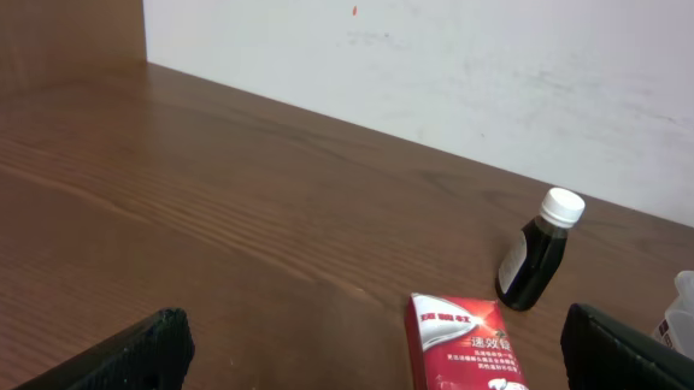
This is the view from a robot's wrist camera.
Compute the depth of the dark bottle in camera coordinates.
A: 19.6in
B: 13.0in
B
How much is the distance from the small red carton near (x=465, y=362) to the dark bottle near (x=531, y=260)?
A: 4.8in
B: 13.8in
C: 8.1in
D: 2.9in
A
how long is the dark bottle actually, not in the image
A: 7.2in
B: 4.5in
B
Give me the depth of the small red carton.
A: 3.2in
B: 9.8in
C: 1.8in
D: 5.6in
B
